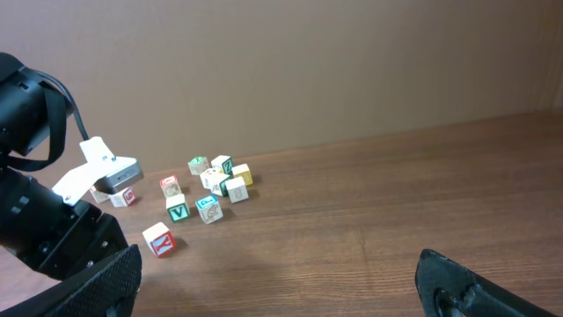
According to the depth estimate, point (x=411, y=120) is 60.4 cm from the camera.
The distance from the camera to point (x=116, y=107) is 61.3 cm.
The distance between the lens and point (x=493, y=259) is 28.8 cm.
